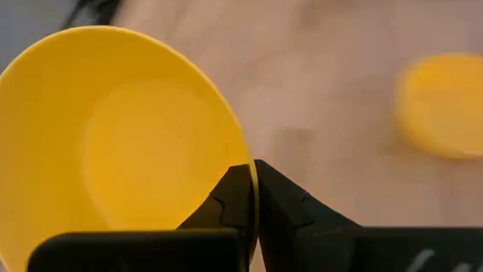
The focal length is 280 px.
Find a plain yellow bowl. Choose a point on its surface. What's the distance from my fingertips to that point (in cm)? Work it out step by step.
Where the fingertips would meet: at (246, 169), depth ≈ 11.0 cm
Plain yellow bowl: at (444, 84), depth ≈ 31.8 cm
Forward = object depth - fingertip depth = 31.8 - 11.0 = 20.8 cm
Right of the fingertips ≈ 25.1 cm
Down from the fingertips ≈ -6.2 cm
Total distance = sqrt(forward^2 + right^2 + down^2) = sqrt(20.8^2 + 25.1^2 + (-6.2)^2) = 33.2 cm
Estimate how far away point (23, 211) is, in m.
0.13
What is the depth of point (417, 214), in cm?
27.6
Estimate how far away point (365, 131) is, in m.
0.32
